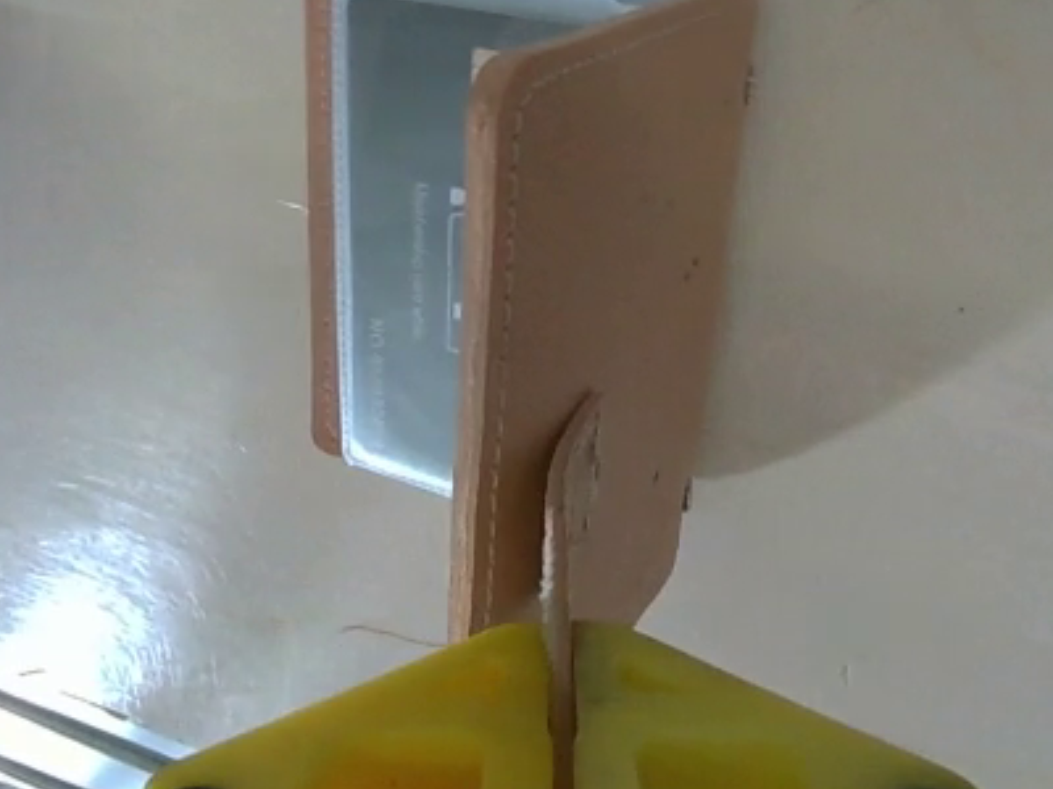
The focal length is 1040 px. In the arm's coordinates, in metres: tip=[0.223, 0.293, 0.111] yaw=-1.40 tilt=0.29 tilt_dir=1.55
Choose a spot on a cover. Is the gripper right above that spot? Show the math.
Cover: pixel (606, 203)
Spot straight below the gripper: (698, 343)
Offset right in the picture ~ -0.007 m
Offset up in the picture ~ 0.033 m
Picture right, in the arm's axes = (cos(yaw), sin(yaw)) = (cos(-1.40), sin(-1.40)) = (0.170, -0.985)
Picture up, in the arm's axes = (-sin(yaw), cos(yaw)) = (0.985, 0.170)
Move = offset right * picture right + offset up * picture up = -0.007 * (0.170, -0.985) + 0.033 * (0.985, 0.170) = (0.031, 0.013) m
Goal = tip + move = (0.223, 0.293) + (0.031, 0.013) = (0.254, 0.306) m
Distance to move = sqrt(0.031**2 + 0.013**2) = 0.034 m
Lined up (within 0.02 m)? 0.034 >= 0.02, so no
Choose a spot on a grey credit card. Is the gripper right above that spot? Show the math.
Grey credit card: pixel (401, 230)
Spot straight below the gripper: (698, 343)
Offset right in the picture ~ -0.052 m
Offset up in the picture ~ 0.011 m
Picture right, in the arm's axes = (cos(yaw), sin(yaw)) = (cos(-1.40), sin(-1.40)) = (0.170, -0.985)
Picture up, in the arm's axes = (-sin(yaw), cos(yaw)) = (0.985, 0.170)
Move = offset right * picture right + offset up * picture up = -0.052 * (0.170, -0.985) + 0.011 * (0.985, 0.170) = (0.002, 0.053) m
Goal = tip + move = (0.223, 0.293) + (0.002, 0.053) = (0.225, 0.346) m
Distance to move = sqrt(0.002**2 + 0.053**2) = 0.053 m
Lined up (within 0.02 m)? 0.053 >= 0.02, so no
